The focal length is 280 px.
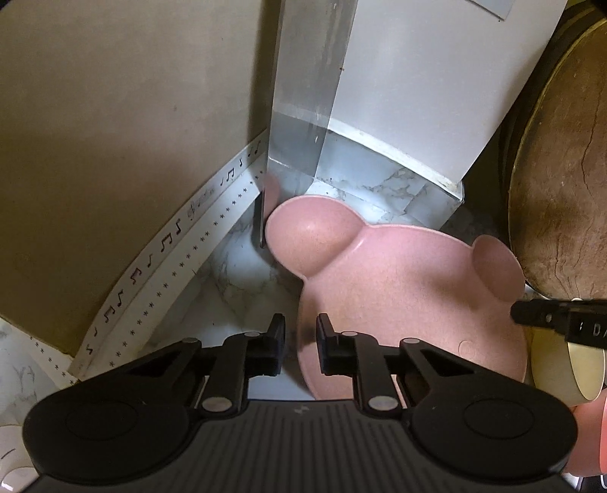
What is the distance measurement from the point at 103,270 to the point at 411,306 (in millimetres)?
202

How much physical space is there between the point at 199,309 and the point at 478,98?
24.3 cm

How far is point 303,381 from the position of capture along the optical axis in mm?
165

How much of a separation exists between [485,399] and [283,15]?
0.14m

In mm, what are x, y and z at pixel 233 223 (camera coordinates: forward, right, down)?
(153, -37, -16)

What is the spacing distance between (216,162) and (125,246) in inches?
2.52

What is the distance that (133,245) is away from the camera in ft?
0.34

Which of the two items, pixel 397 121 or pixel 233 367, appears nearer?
pixel 233 367

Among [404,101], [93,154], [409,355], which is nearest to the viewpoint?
[93,154]

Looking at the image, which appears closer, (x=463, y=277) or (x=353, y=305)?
(x=353, y=305)

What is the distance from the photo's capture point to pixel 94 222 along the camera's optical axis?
0.07m

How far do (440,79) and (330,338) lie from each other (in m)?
0.19

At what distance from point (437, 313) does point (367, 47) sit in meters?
0.21

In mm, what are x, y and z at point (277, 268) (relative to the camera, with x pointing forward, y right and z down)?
(204, -17, 11)

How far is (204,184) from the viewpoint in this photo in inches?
5.32

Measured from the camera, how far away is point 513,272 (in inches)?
8.12

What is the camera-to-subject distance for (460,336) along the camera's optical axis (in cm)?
19.7

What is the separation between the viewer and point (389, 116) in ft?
0.65

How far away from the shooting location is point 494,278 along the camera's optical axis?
211 mm

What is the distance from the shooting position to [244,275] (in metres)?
0.20

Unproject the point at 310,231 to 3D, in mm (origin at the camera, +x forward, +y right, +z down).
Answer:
(204, 7, -15)

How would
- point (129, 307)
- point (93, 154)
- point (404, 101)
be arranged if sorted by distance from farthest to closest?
1. point (404, 101)
2. point (129, 307)
3. point (93, 154)

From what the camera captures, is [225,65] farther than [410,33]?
No
